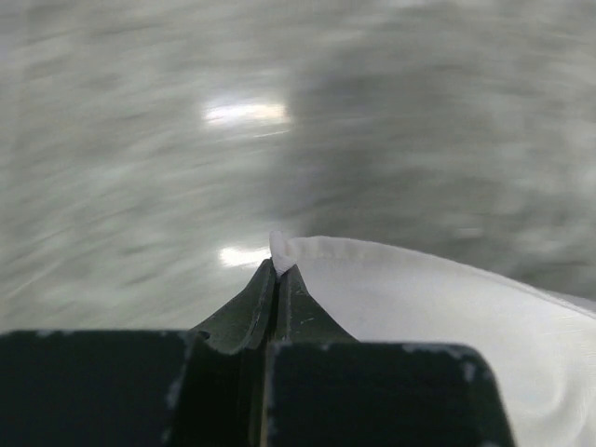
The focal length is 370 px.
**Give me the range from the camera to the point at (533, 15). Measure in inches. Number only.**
6.5

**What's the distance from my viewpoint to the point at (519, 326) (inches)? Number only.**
7.8

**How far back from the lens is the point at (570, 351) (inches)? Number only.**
7.8

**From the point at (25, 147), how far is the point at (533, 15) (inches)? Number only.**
10.3

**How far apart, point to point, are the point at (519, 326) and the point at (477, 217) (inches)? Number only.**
2.5

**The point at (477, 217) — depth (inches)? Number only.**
7.7

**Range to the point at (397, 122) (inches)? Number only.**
7.2

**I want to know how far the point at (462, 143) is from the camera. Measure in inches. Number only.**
7.2

